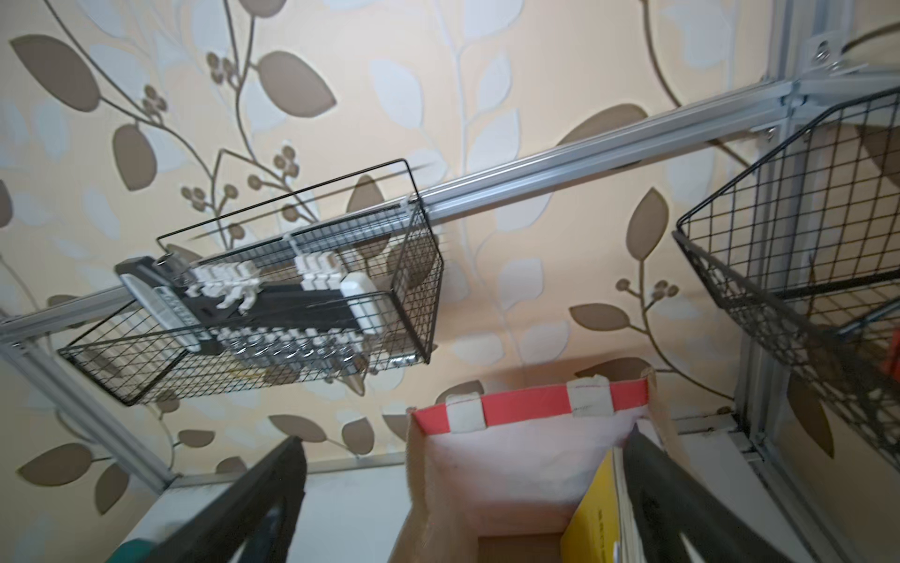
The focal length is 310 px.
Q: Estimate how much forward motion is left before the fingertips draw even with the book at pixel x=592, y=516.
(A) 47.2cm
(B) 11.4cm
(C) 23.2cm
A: (B)
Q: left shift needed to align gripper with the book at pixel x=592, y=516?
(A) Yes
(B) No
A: (B)
